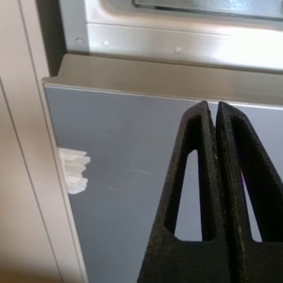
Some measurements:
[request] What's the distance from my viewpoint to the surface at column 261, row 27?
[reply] 0.444 m or so.
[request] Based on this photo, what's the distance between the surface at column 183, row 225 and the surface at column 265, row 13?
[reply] Roughly 0.312 m.
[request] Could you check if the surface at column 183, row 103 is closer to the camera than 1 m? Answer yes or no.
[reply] yes
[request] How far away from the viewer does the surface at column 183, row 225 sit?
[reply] 0.593 m.
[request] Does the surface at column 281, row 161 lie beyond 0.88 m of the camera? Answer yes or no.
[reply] no
